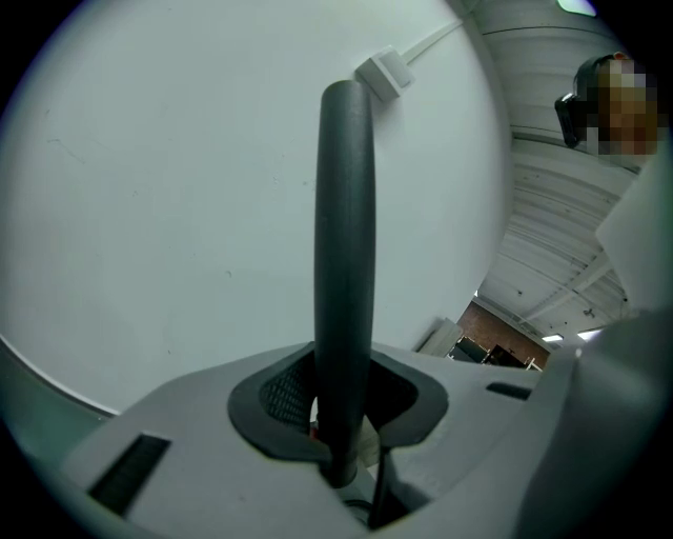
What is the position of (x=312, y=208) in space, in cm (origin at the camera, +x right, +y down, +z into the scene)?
(-4.1, -10.1, 26.0)

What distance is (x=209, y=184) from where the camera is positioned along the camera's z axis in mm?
168

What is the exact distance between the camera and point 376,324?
1.741 ft

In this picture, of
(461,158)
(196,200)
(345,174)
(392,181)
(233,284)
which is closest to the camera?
(345,174)

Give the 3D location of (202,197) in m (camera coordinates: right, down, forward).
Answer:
(-0.186, -0.098, 0.170)

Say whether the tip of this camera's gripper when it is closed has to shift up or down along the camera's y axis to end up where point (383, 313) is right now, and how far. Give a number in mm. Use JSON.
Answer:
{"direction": "down", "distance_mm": 101}

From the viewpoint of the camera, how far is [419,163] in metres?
0.331

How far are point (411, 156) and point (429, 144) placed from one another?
0.090 meters

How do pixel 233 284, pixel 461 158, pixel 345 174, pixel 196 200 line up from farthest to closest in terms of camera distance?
pixel 461 158, pixel 233 284, pixel 196 200, pixel 345 174

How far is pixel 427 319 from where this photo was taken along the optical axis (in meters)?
0.817

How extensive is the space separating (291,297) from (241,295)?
9.7cm

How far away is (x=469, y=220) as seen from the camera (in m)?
0.625

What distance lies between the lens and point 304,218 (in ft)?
0.851

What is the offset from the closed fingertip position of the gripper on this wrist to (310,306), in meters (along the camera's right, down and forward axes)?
(-0.067, 0.034, 0.237)

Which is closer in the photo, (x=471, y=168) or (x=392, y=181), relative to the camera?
(x=392, y=181)

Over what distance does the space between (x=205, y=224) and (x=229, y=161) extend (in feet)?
0.313

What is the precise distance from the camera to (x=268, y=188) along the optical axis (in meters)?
0.212

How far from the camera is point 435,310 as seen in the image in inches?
32.74

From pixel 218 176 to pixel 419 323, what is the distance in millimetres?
941

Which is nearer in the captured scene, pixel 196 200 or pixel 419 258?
pixel 196 200

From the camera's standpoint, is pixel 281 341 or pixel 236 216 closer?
pixel 236 216

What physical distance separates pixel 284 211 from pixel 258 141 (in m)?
0.111

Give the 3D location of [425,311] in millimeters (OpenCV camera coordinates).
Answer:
(448, 220, 731)

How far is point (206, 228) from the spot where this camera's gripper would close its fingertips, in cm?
24.0

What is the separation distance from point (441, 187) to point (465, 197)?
0.769 feet

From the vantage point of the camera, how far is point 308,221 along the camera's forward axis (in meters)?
0.266

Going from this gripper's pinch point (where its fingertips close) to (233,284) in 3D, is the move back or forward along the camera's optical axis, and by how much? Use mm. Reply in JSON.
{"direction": "forward", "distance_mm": 132}
